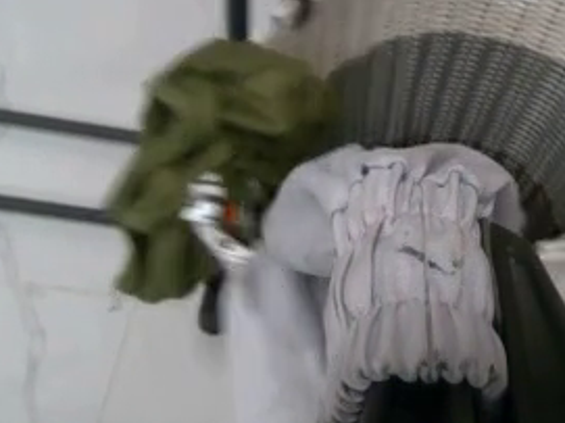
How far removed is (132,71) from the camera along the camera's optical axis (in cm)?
113.3

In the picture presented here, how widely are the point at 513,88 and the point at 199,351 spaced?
1.641 ft

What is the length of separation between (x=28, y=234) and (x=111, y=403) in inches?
10.43

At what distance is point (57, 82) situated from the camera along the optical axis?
111.3 centimetres

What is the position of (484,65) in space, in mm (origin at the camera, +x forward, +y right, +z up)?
(774, 235, 170)

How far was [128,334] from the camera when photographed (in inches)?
34.56

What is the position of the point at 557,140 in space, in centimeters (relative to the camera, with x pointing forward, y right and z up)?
(78.9, 33.4, 8.8)

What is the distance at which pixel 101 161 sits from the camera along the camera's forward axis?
3.361 ft

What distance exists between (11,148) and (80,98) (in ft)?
0.417

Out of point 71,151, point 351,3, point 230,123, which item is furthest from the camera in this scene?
point 71,151

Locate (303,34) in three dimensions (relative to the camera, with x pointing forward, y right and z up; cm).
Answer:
(58.5, 2.0, 14.7)

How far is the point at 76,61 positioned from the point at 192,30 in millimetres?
190

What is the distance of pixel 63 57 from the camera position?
44.97 inches

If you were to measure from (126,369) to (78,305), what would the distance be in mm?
109

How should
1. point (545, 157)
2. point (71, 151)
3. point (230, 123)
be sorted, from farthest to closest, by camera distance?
point (71, 151), point (545, 157), point (230, 123)

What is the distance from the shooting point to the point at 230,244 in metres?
0.458

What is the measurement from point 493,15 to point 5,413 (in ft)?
2.315

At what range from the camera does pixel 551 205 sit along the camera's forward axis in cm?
82.2

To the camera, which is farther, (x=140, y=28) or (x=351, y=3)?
(x=140, y=28)

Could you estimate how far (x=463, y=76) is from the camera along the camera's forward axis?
0.786 m

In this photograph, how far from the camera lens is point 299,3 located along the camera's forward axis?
56.0cm

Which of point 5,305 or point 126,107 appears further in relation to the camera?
point 126,107
